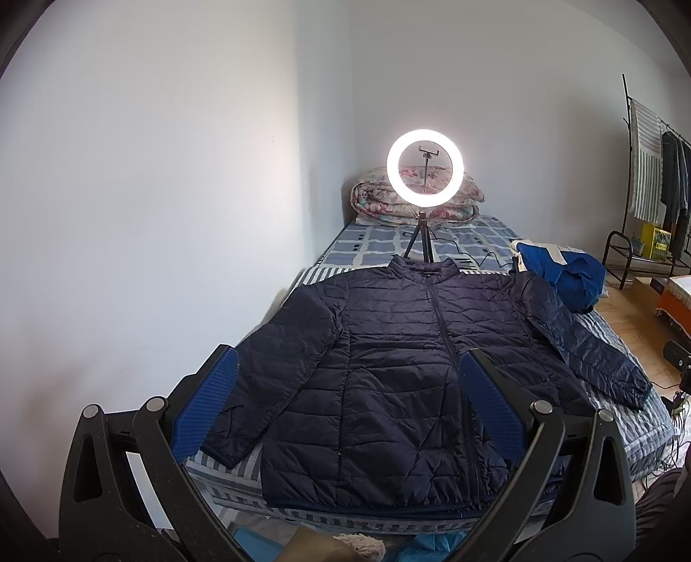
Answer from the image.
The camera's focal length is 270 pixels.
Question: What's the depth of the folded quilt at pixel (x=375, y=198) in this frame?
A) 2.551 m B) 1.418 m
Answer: B) 1.418 m

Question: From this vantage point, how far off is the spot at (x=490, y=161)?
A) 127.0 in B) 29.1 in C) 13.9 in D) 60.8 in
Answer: D) 60.8 in

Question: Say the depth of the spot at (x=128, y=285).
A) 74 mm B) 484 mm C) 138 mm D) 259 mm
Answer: D) 259 mm

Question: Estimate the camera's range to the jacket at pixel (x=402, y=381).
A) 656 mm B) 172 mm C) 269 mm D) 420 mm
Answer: D) 420 mm

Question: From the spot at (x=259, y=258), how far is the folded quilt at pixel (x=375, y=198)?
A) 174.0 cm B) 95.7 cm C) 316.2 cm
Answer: B) 95.7 cm

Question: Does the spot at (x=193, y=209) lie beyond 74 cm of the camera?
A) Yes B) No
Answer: B) No

